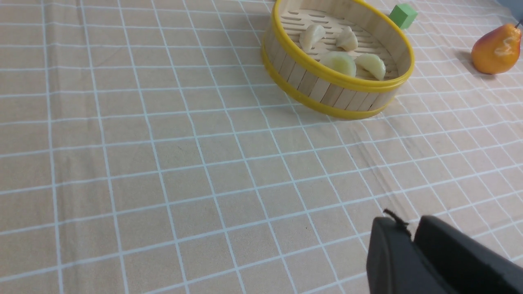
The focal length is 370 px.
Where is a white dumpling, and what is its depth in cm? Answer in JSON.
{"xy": [367, 60], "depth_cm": 54.8}
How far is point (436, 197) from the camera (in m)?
0.505
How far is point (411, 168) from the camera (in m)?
0.527
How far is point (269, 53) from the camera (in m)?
0.536
